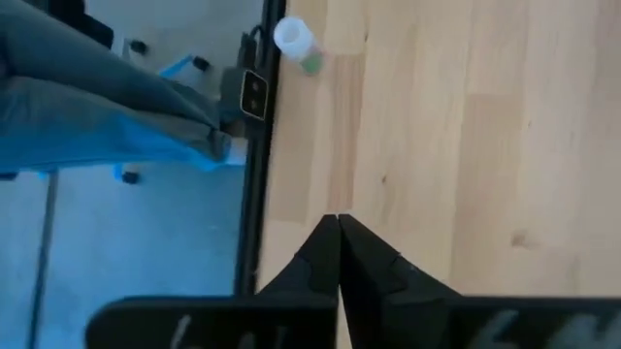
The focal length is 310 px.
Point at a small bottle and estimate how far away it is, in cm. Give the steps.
Location: (294, 38)
Opposite edges: (286, 56), (314, 35)
Size in the image = sqrt((314 - 286)**2 + (56 - 35)**2) = 35 px
Real size ~ 3.3 cm
Depth = focal length * real size / size in the image = 310 * 3.3 / 35 = 29.2 cm
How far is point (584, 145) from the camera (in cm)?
25.3
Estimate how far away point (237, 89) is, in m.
0.304
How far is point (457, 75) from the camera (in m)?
0.288
